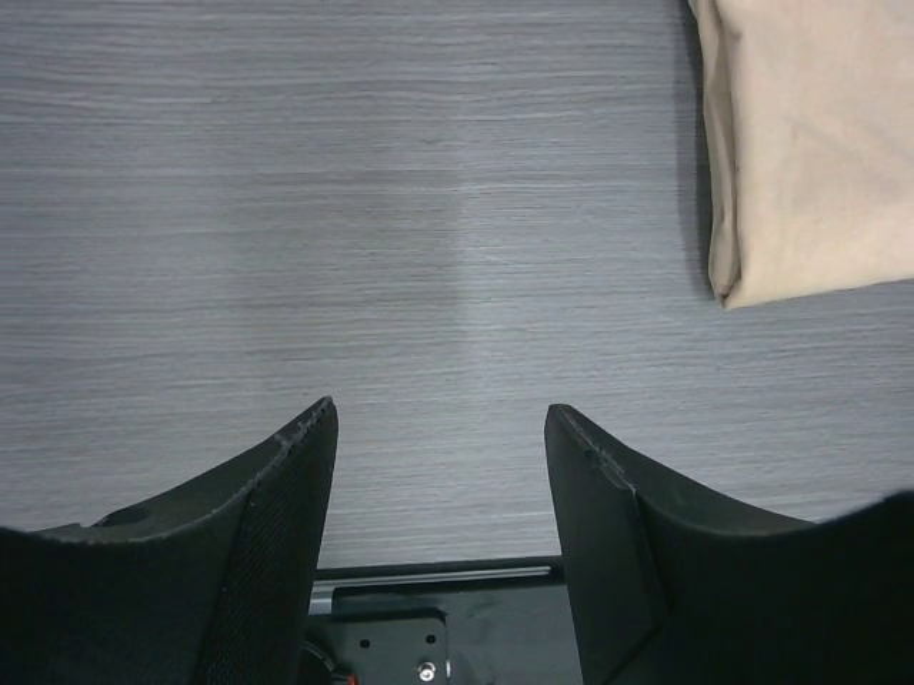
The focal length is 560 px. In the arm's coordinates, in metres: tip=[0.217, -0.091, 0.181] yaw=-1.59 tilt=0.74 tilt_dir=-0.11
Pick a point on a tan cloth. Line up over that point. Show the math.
Tan cloth: pixel (807, 77)
Spot straight below the gripper: (425, 334)
Gap right in the image ≈ 0.195 m
Gap up in the image ≈ 0.135 m
Image right, in the arm's axes = (cos(yaw), sin(yaw)) = (cos(-1.59), sin(-1.59)) = (-0.019, -1.000)
Image up, in the arm's axes = (-sin(yaw), cos(yaw)) = (1.000, -0.019)
Move = gap right × image right + gap up × image up = 0.195 × (-0.019, -1.000) + 0.135 × (1.000, -0.019) = (0.131, -0.198) m
Target = tip + move = (0.217, -0.091) + (0.131, -0.198) = (0.348, -0.289) m
Length of the move = √(0.131² + (-0.198)²) = 0.237 m
Lined up to begin with (within 0.02 m)? 0.237 ≥ 0.02, so no
